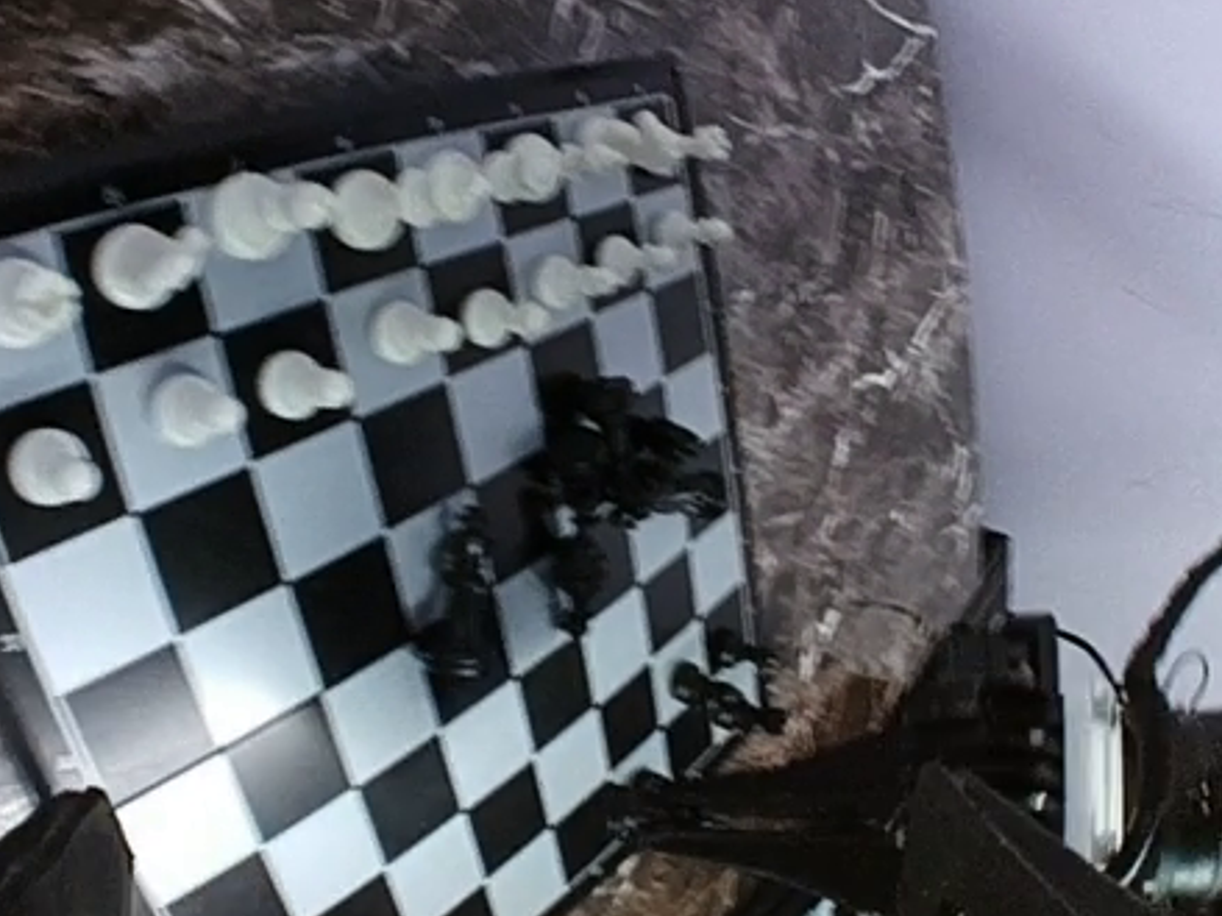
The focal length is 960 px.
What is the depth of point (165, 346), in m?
0.20
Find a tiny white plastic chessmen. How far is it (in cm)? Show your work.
Pixel: (143, 263)
Opposite edges: (148, 311), (152, 230)
Size in the image = √((152 − 148)² + (311 − 230)²) = 81 px
Physical size ≈ 1.7 cm
Distance = focal length × physical size ÷ size in the image = 960 × 1.7 ÷ 81 = 20.1 cm
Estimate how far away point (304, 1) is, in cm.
24.4
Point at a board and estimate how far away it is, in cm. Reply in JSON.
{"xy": [187, 638], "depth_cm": 20.6}
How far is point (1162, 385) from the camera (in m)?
0.58
